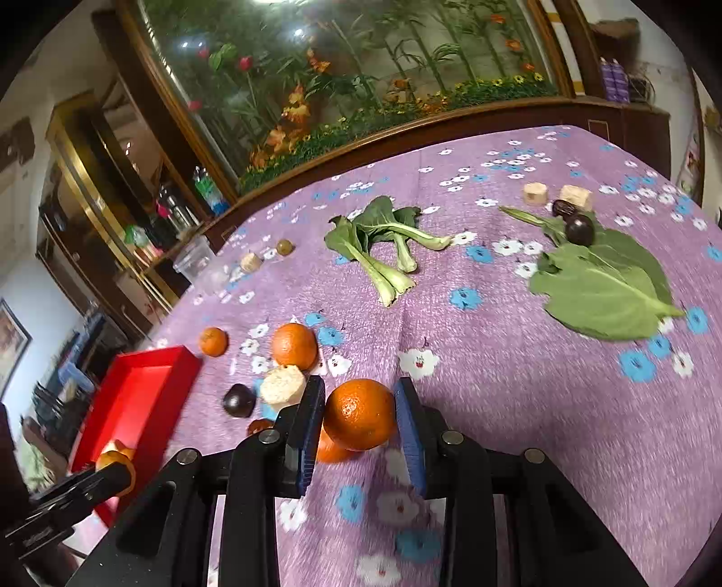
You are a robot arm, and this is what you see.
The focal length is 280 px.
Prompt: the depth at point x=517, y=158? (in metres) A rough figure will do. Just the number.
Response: 0.33

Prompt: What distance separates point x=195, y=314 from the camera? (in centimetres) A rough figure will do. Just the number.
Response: 41

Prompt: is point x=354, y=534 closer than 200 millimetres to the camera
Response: Yes.

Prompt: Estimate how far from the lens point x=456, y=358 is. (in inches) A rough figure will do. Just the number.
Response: 6

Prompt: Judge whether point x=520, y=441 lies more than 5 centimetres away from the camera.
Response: Yes.

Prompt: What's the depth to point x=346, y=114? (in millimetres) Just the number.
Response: 1047

